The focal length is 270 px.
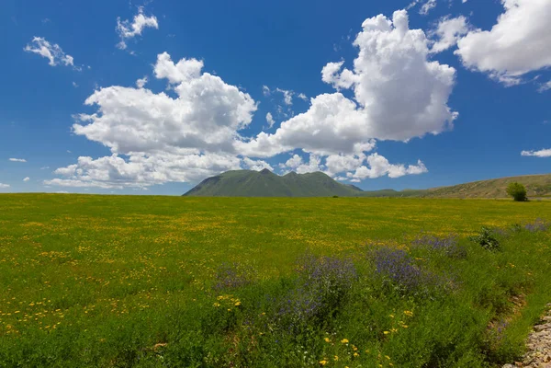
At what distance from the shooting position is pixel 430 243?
708 inches

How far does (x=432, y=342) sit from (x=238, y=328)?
18.1 feet

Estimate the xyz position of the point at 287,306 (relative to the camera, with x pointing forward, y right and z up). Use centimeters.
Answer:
(874, 40, -393)

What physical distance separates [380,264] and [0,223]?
39.1 meters

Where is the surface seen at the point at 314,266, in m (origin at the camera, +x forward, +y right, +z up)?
(13.02, 1.86, -3.92)

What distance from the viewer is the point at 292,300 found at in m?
9.13

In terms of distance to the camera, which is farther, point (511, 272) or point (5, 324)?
point (511, 272)

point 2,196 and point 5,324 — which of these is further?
point 2,196

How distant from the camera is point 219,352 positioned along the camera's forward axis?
6980mm

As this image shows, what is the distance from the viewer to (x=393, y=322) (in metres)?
8.21

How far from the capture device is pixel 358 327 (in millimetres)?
7977

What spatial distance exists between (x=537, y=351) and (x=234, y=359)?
27.4 feet

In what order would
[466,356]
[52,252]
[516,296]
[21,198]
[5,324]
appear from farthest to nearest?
[21,198], [52,252], [516,296], [5,324], [466,356]

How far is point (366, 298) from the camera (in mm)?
9750

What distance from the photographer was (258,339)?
7797 millimetres

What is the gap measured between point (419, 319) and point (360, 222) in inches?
1160

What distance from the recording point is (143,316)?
923cm

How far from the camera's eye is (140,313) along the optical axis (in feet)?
32.9

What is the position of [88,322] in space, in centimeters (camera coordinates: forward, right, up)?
(979, -670, -496)

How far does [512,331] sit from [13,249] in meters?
28.3

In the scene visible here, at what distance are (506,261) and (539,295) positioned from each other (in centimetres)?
460

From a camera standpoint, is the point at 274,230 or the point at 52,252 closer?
the point at 52,252

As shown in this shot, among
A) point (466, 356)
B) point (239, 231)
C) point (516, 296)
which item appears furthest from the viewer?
point (239, 231)
